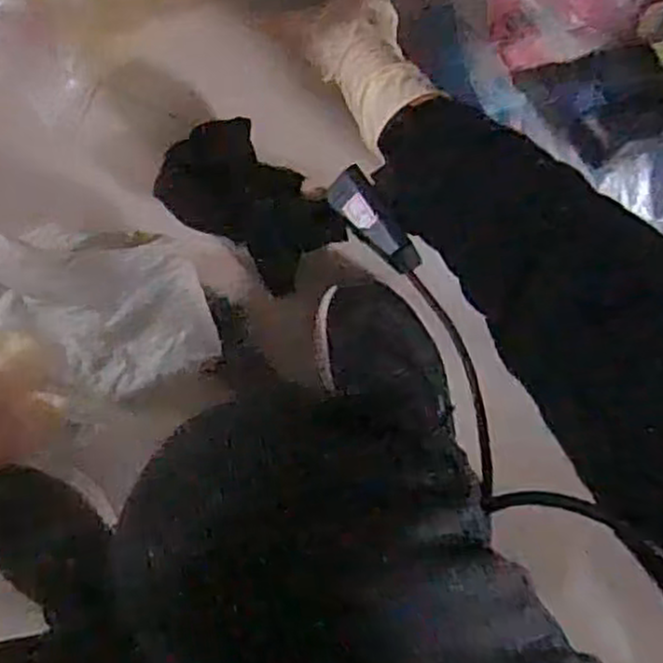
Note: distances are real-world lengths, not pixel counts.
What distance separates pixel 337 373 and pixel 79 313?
8.60 inches

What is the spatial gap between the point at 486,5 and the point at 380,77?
13.8 centimetres

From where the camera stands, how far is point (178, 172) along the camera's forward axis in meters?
0.589

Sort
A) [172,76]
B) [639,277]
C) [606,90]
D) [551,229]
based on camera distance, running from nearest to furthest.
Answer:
[639,277] < [551,229] < [606,90] < [172,76]

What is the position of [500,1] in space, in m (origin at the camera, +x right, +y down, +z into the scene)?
(0.119, -0.234, 0.524)

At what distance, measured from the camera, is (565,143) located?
547mm

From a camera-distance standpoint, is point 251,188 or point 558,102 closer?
point 558,102

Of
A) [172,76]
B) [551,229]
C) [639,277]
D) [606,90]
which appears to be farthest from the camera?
[172,76]

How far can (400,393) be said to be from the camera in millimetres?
635

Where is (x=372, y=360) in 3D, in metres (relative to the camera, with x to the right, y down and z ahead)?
(0.031, 0.022, 0.636)

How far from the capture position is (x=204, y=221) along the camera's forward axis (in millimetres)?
604

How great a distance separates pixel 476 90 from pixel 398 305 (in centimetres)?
18.5

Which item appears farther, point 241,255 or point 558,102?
point 241,255

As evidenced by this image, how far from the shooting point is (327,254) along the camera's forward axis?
62.4 cm

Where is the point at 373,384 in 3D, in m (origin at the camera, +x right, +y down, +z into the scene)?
(0.032, 0.042, 0.637)

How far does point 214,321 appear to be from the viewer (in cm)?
60.2

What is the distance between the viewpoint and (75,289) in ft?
1.770

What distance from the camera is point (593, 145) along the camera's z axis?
543 mm

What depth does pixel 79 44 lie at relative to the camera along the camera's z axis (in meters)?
0.487

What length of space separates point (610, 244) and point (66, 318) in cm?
38.1

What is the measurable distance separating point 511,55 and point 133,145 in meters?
0.297

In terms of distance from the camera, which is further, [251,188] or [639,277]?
[251,188]

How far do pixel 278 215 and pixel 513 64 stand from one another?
8.43 inches
